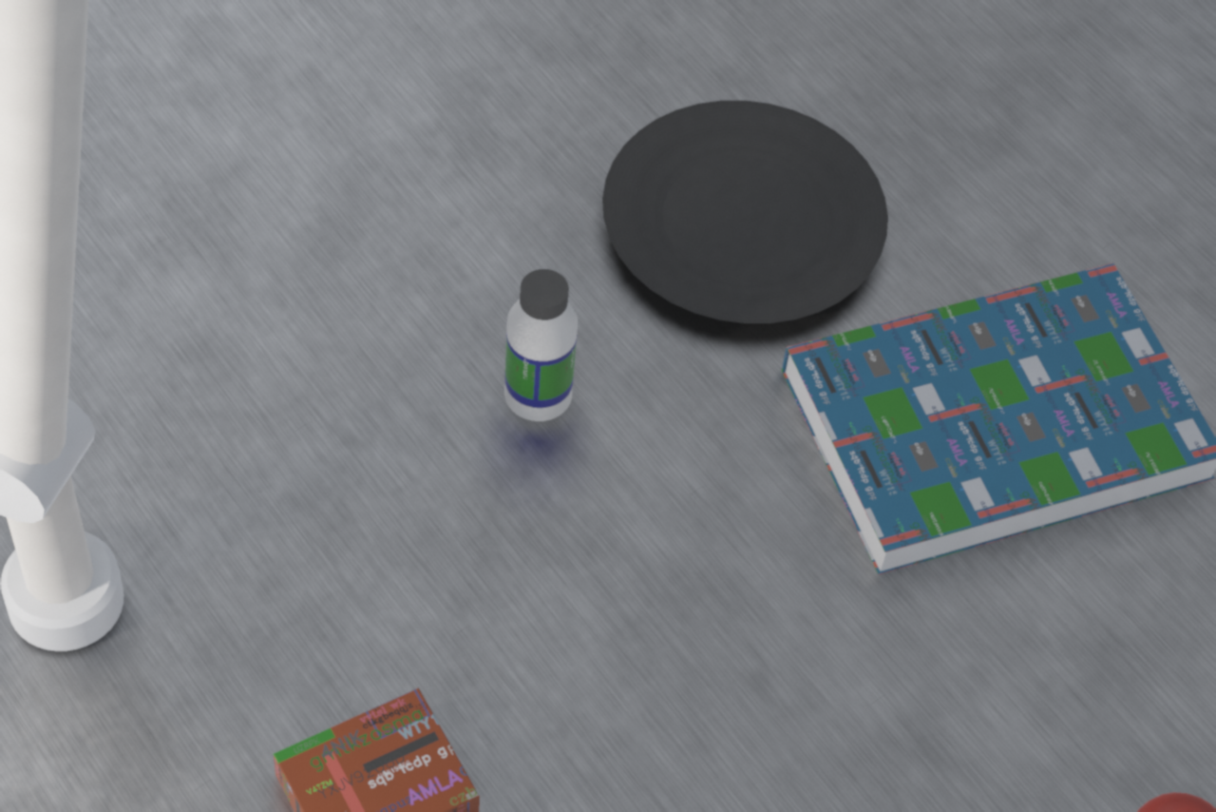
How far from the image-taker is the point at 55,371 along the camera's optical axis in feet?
3.942

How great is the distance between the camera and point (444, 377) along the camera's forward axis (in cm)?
155.0

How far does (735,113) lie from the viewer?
66.03 inches

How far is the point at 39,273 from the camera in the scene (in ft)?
3.658

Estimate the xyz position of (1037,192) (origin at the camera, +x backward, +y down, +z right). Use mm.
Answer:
(-1670, -151, 303)

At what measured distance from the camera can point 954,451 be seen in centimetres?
150.6

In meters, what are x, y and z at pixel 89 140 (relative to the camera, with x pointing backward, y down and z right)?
(-1.646, -0.185, -0.361)

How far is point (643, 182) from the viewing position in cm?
164.0

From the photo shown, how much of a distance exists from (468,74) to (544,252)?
0.557 feet

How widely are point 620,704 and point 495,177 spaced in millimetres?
416

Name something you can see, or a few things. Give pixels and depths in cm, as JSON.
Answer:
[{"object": "book", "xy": [998, 416], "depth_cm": 152.4}, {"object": "plate", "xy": [745, 211], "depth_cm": 163.9}]

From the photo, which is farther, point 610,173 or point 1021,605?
point 610,173

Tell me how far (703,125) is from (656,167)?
5.1 centimetres

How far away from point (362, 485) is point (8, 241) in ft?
1.445

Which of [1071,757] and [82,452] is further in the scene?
[1071,757]

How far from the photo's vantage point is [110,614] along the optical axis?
1416 mm

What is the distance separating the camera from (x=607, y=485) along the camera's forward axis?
4.953 ft

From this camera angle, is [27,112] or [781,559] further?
[781,559]
